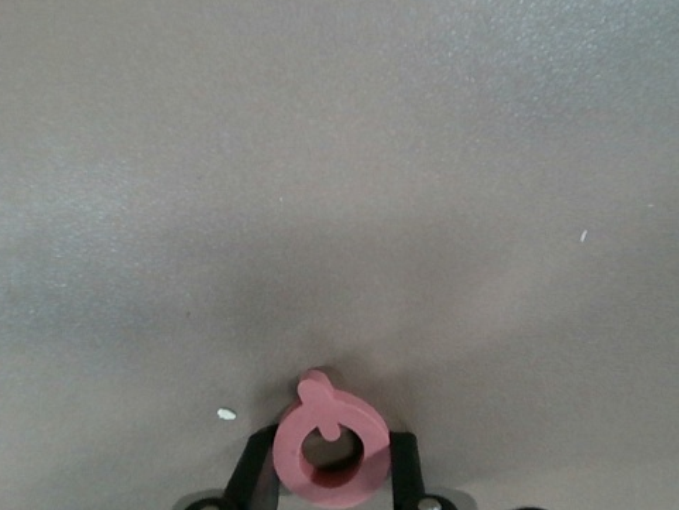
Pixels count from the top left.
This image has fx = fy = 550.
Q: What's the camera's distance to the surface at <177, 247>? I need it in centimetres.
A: 14.9 centimetres or so.
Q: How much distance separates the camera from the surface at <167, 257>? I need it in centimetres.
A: Somewhere near 15.0 centimetres.
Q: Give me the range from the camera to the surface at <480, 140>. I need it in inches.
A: About 5.4 inches.
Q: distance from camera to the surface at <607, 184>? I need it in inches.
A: Roughly 5.4 inches.
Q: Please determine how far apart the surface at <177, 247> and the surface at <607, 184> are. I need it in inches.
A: The distance is about 4.5 inches.
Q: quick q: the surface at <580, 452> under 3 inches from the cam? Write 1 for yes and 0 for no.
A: 0
